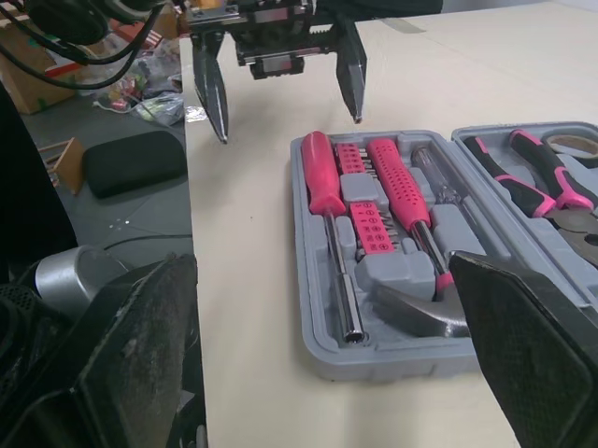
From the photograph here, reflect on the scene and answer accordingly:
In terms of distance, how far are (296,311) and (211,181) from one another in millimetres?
138

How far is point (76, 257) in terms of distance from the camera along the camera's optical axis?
0.36 m

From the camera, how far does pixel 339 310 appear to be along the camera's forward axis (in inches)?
6.68

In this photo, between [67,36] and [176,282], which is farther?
[67,36]

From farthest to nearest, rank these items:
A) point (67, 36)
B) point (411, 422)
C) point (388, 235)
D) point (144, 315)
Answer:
point (67, 36) > point (388, 235) > point (411, 422) > point (144, 315)

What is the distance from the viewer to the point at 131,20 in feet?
0.91

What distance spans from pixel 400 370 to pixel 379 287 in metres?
0.04

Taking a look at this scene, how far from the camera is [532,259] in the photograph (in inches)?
7.15

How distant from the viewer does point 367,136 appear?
0.28m

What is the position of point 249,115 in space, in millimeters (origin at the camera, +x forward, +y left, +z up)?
(372, 51, 113)

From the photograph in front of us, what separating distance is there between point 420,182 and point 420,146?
0.05 meters

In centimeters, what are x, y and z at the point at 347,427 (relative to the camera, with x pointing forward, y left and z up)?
(13.8, -1.8, -7.6)

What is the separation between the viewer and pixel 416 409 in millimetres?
141

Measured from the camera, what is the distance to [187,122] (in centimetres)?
36.8

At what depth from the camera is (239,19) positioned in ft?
0.71

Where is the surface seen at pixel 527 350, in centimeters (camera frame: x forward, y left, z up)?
(6.7, -4.2, -2.3)

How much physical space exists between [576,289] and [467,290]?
114mm

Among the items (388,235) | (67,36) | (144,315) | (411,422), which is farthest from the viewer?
(67,36)

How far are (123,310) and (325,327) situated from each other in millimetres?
113

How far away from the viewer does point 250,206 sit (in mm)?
250

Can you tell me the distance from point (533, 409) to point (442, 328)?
3.62 inches

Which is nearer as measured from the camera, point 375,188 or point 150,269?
point 150,269

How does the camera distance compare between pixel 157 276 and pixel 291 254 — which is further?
pixel 291 254
